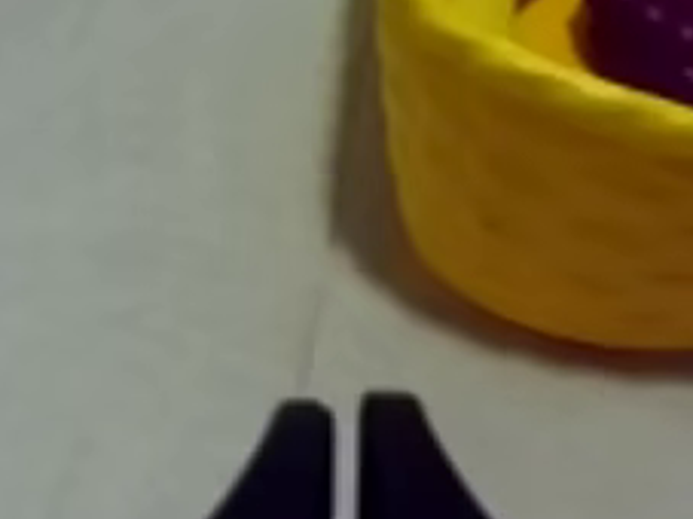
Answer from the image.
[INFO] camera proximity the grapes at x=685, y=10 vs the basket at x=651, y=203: the basket
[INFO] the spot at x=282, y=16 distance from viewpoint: 41.3 cm
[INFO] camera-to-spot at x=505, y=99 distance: 26.1 cm
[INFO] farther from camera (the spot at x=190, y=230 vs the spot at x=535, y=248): the spot at x=190, y=230
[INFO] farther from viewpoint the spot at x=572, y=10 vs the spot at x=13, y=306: the spot at x=572, y=10
